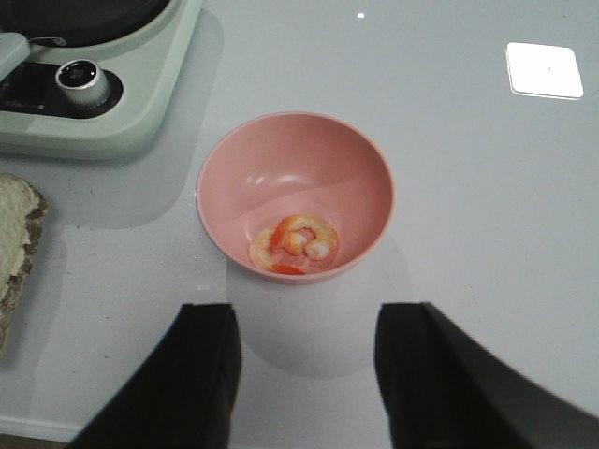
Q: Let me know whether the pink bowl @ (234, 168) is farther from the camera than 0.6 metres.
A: No
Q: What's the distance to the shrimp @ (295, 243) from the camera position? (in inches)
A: 13.0 inches
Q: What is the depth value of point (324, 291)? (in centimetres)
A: 33.6 centimetres
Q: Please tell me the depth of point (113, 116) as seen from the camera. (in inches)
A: 13.3 inches
